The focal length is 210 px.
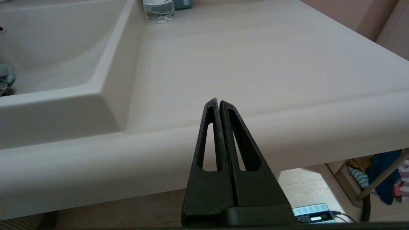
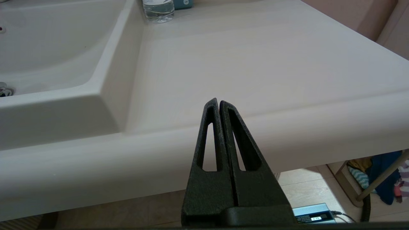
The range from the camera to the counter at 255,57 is 30.8 cm.
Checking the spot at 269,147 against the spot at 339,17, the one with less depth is the spot at 269,147.
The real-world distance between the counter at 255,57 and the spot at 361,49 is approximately 15.5 cm.
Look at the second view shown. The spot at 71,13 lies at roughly 41.1 cm from the camera.
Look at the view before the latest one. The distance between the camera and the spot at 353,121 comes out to 21.3 cm.
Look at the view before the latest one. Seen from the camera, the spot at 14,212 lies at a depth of 20.9 cm.
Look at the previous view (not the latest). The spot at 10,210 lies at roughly 20.7 cm from the camera.
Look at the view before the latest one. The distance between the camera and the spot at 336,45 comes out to 31.4 cm.
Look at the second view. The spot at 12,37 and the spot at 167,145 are 46.5 cm apart.
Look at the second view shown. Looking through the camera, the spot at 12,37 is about 41.8 cm away.
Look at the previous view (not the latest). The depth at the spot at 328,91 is 24.3 cm.
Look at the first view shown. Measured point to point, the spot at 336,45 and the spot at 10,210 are 46.3 cm apart.
